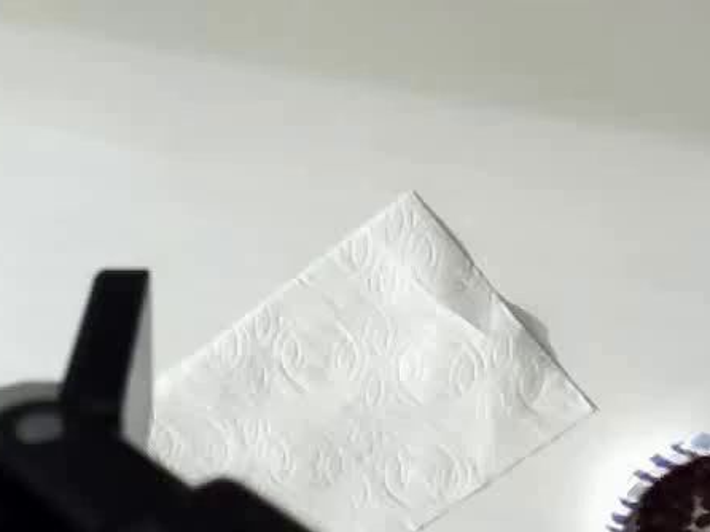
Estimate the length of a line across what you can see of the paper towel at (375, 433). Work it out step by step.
Physical span ≈ 18.1 cm
Edge pixels: (273, 295), (437, 517)
Apparent span = sqrt((437 - 273)^2 + (517 - 295)^2) = 276 px
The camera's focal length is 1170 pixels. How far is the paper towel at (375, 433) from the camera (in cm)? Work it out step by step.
Depth = focal length * physical span / apparent span = 1170 * 18.1 / 276 = 76.7 cm
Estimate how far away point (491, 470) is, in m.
0.739
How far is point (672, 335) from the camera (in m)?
0.705
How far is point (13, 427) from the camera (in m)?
0.114
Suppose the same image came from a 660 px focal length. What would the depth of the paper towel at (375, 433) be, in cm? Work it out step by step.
Depth = focal length * physical span / apparent span = 660 * 18.1 / 276 = 43.3 cm
